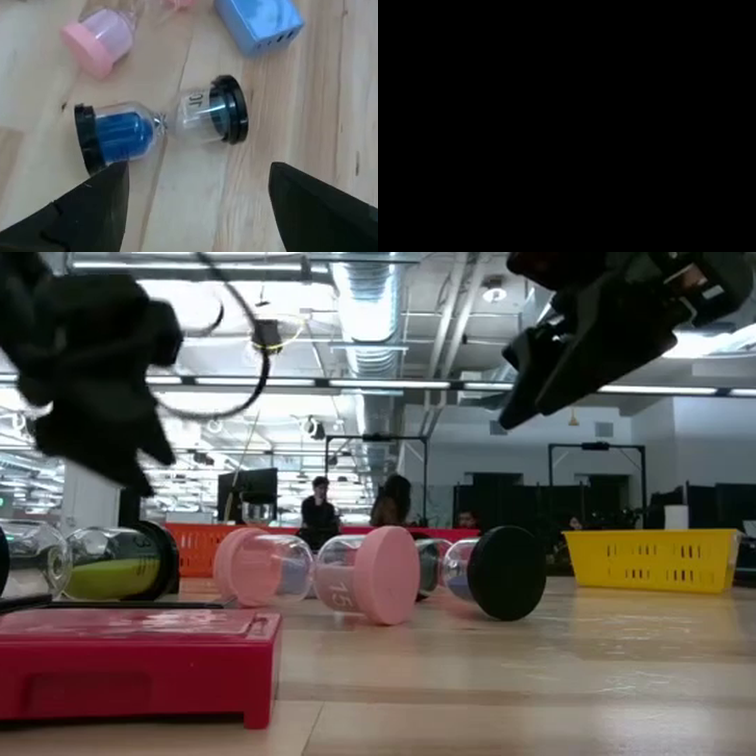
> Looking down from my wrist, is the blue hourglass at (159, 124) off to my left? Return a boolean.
True
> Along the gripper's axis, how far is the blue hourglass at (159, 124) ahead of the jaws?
10.5 centimetres.
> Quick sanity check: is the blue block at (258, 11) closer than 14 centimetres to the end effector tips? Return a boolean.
False
